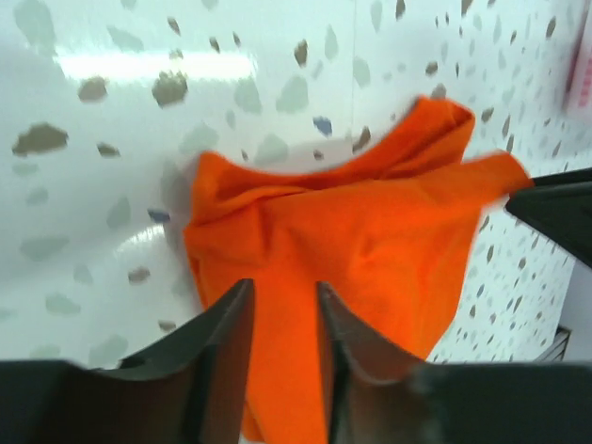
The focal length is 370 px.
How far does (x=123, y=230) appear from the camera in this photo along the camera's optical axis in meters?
0.174

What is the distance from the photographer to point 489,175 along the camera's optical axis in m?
0.210

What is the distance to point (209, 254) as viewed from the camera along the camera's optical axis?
186 mm

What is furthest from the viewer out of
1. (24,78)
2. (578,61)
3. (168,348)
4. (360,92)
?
(578,61)

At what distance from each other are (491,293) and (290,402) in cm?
31.2

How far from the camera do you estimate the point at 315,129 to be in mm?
220

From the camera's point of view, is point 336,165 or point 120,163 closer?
point 120,163

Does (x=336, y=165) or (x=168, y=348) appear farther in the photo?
(x=336, y=165)

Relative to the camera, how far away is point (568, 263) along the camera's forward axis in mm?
571

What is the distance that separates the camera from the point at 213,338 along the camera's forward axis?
0.086 meters

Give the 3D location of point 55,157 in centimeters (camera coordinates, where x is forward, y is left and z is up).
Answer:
(15.0, 9.8, 2.6)

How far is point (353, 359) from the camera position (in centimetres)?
7.1

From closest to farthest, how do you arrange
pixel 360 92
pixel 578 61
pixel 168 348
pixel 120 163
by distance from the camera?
pixel 168 348, pixel 120 163, pixel 360 92, pixel 578 61

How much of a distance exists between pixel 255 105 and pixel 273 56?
0.027 metres

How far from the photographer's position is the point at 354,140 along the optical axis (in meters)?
0.239

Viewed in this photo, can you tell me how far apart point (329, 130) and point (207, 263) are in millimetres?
108

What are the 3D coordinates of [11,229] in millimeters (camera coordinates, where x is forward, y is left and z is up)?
(149, 115, -3)

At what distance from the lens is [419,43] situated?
0.815 ft

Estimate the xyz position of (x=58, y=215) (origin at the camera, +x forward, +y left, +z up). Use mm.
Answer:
(157, 101, 3)

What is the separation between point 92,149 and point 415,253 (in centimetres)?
20.9

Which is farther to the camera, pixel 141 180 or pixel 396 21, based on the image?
pixel 396 21

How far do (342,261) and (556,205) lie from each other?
11.7 cm
